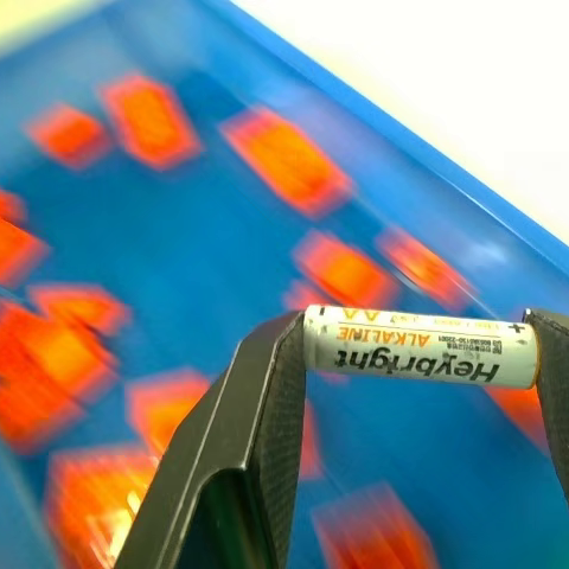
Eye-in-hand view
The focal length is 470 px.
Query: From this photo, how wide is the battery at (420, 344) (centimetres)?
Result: around 1.3 cm
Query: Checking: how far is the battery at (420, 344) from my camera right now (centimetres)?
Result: around 9.4 cm
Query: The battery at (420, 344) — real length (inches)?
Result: around 1.8 in
